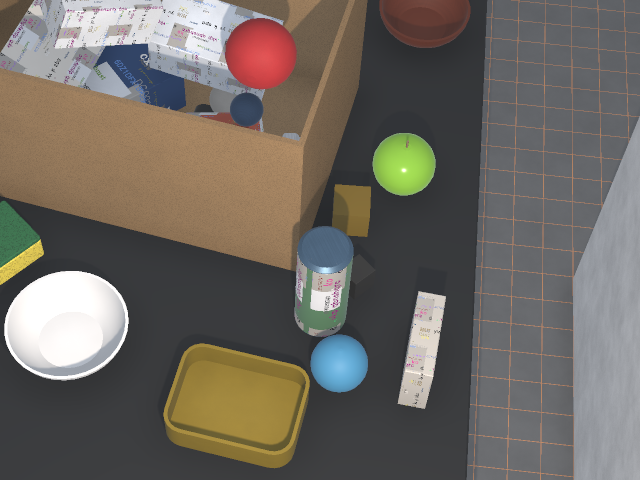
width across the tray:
13 centimeters
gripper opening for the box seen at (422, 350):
3 centimeters
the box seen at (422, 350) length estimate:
11 centimeters
